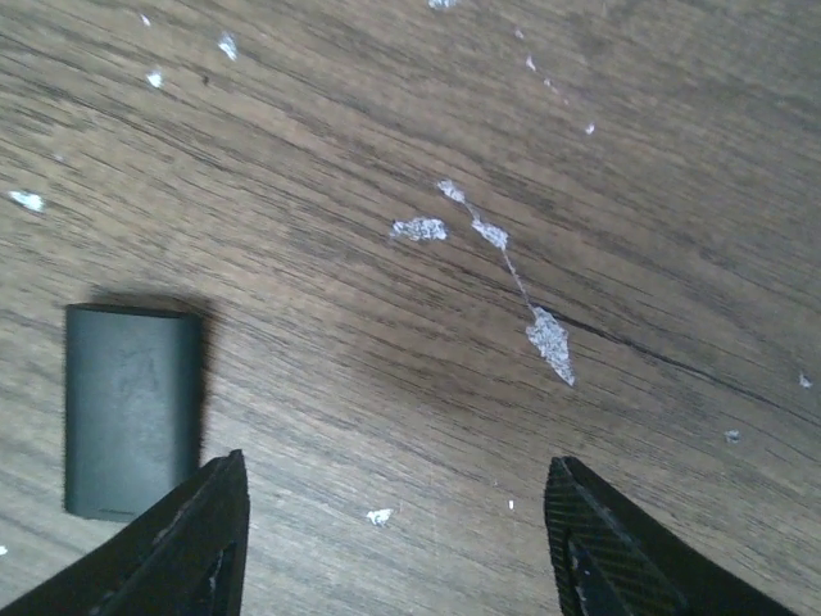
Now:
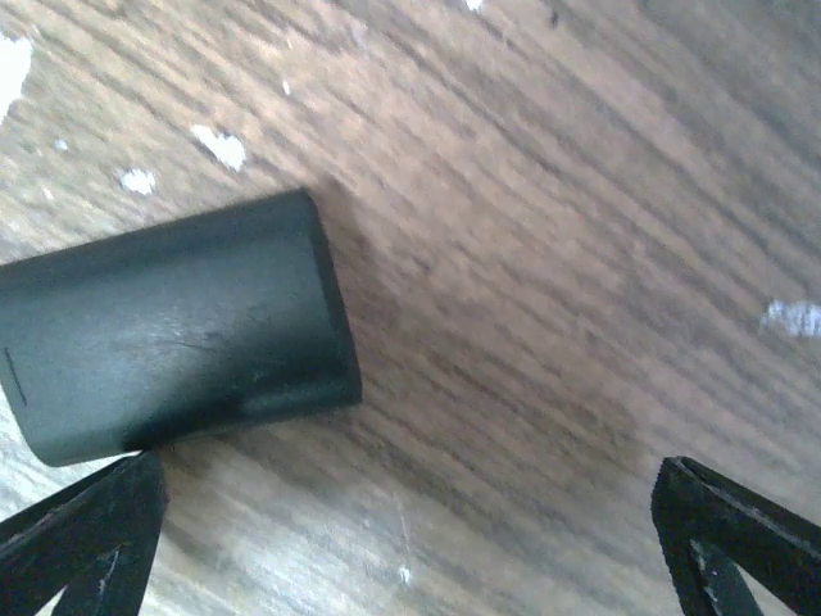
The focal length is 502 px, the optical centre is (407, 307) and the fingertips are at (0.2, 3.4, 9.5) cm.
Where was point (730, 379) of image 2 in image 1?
[381, 280]
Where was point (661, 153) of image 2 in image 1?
[292, 143]
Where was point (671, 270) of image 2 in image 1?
[319, 215]
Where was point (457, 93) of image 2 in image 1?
[157, 137]
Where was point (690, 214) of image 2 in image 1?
[321, 177]
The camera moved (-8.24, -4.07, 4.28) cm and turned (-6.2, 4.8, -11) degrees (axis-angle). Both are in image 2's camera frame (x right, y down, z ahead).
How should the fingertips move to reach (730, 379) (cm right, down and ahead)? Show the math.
In image 1: (381, 280)
Lens distortion: small
Corrected for the turn = (381, 280) rotated by (6.2, -4.8, 11) degrees = (349, 216)
Disparity in x = 349 - 730 = -381 px
Pixels from centre = 349 - 407 = -58 px
Depth = (focal length * move right - pixels from centre * move ahead) / disparity = (502 * (-8.24) - (-58) * 4.28) / (-381) = (-4136.48 - (-248.24)) / (-381) = -3888.24 / (-381) = 10.2 cm
Right of the camera = (x - centre x) * depth / focal length = (730 - 407) * 10.2 / 502 = 6.6 cm
Down from the camera = (y - centre y) * depth / focal length = (379 - 307) * 10.2 / 502 = 1.5 cm
From the fingertips = (right, down, depth) - fingertips = (6.6, 1.5, 10.2) - (0.2, 3.4, 9.5) = (6.4, -1.9, 0.7) cm
Would closing now pinch that exact spot? no
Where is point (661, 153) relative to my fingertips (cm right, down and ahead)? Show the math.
In image 1: (292, 143)
Lens distortion: small
Corrected for the turn = (292, 143) rotated by (6.2, -4.8, 11) degrees = (282, 52)
Disparity in x = 282 - 661 = -379 px
Pixels from centre = 282 - 407 = -125 px
Depth = (focal length * move right - pixels from centre * move ahead) / disparity = (502 * (-8.24) - (-125) * 4.28) / (-379) = (-4136.48 - (-535)) / (-379) = -3601.48 / (-379) = 9.5 cm
Right of the camera = (x - centre x) * depth / focal length = (661 - 407) * 9.5 / 502 = 4.8 cm
Down from the camera = (y - centre y) * depth / focal length = (153 - 307) * 9.5 / 502 = -2.9 cm
From the fingertips = (right, down, depth) - fingertips = (4.8, -2.9, 9.5) - (0.2, 3.4, 9.5) = (4.6, -6.3, 0.0) cm
Would closing now pinch that exact spot? no
